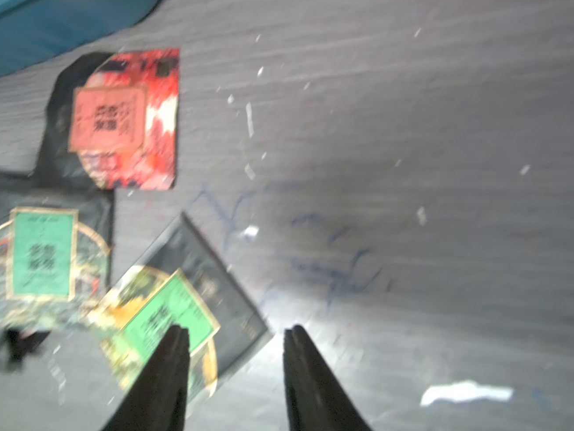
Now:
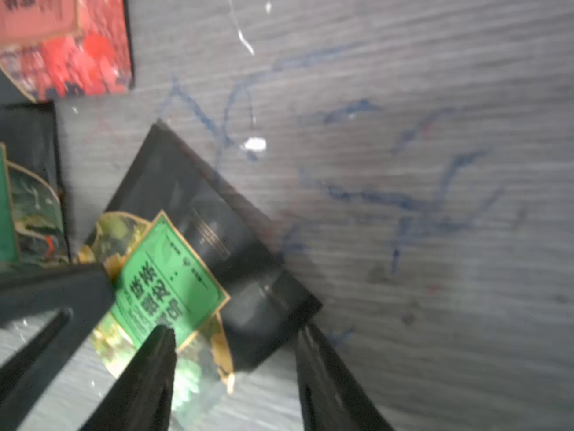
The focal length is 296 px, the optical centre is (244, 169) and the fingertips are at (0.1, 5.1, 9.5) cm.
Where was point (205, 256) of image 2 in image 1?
[206, 301]
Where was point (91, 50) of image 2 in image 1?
[150, 162]
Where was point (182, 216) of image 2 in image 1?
[193, 274]
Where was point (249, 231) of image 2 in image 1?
[238, 286]
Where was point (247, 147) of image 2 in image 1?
[245, 232]
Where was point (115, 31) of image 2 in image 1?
[167, 153]
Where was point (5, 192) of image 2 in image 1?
[70, 246]
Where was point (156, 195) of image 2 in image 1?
[175, 259]
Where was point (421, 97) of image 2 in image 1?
[341, 217]
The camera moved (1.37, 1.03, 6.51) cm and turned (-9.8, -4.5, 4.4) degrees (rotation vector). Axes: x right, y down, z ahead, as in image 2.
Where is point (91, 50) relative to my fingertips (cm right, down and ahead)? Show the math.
Match in image 1: (150, 162)
Lens distortion: small
Corrected for the turn = (150, 162) rotated by (9.8, 4.5, -4.4) degrees = (172, 118)
Shift in x = 172 − 91 = 81 px
Pixels from centre = 172 − 244 = -72 px
Depth = (focal length × move right − pixels from centre × move ahead) / shift = (296 × 1.37 − (-72) × 6.51) / 81 = (405.52 − (-468.72)) / 81 = 874.24 / 81 = 10.8 cm
Right of the camera ≈ -5.6 cm
Down from the camera ≈ -4.0 cm
Offset = (right, down, depth) − fingertips = (-5.6, -4.0, 10.8) − (0.1, 5.1, 9.5) = (-5.7, -9.1, 1.3) cm
Is that point where the fingertips would close? no
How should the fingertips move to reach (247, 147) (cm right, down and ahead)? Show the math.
Match in image 1: (245, 232)
Lens distortion: small, but non-square pixels can throw off triangulation
Depth ≈ 9.6 cm
Right of the camera = (x − centre x) × depth / focal length = (247 − 244) × 9.6 / 296 = 0.1 cm
Down from the camera = (y − centre y) × depth / focal length = (147 − 169) × 9.6 / 296 = -0.7 cm
Offset = (right, down, depth) − fingertips = (0.1, -0.7, 9.6) − (0.1, 5.1, 9.5) = (0.0, -5.8, 0.1) cm
Is that point where the fingertips would close? no
